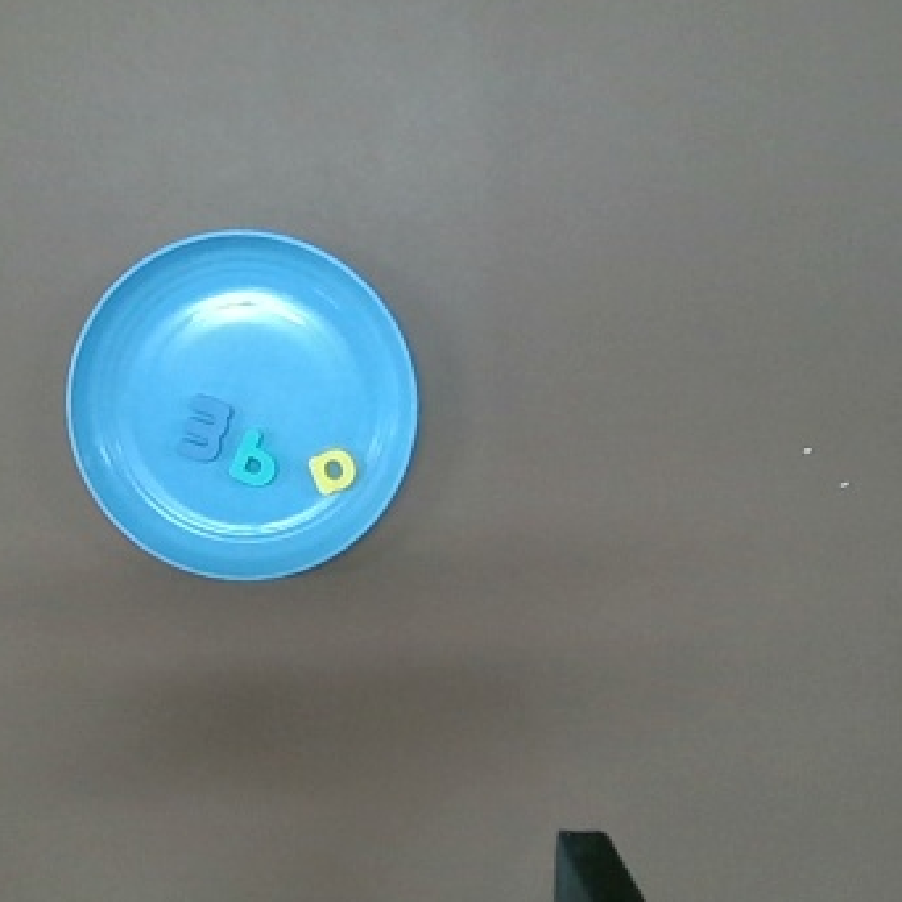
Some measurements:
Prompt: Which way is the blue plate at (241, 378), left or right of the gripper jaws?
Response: Left

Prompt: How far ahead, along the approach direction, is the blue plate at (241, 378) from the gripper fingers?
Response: Around 43.8 cm

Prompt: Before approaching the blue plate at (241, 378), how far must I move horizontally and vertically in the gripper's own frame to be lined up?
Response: 3.7 cm to the left and 7.6 cm up

